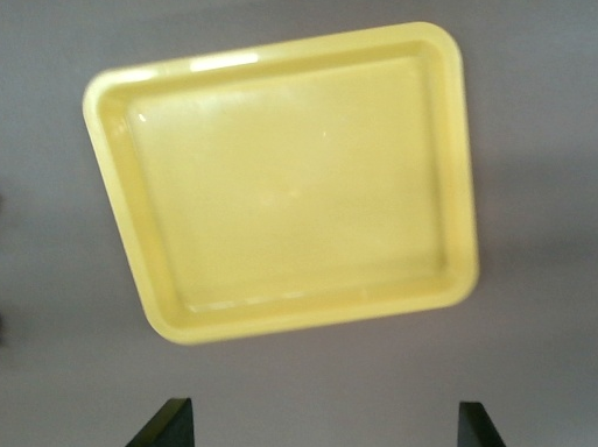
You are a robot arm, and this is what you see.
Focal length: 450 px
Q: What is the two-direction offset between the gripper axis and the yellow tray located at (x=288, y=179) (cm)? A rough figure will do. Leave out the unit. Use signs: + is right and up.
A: (-6, 9)
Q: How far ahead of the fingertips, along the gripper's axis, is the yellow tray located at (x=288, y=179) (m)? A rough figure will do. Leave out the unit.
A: 0.29
